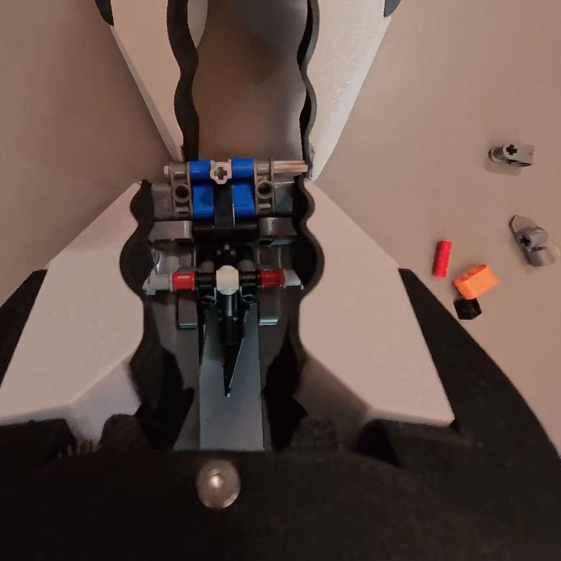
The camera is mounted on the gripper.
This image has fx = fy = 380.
Q: Need to know how much deeper the surface at (202,98) is than the surface at (466,425). Use cm.
A: About 8.5 centimeters
Q: Need to know how much deeper the surface at (455,123) is than the surface at (42,404). Use cm.
A: About 11.2 centimeters
Q: Let me know the depth of the surface at (493,203). Use cm.
A: About 17.8 centimeters
Q: Tell me the distance from the viewpoint to the surface at (405,170). Use cm.
A: About 17.1 centimeters
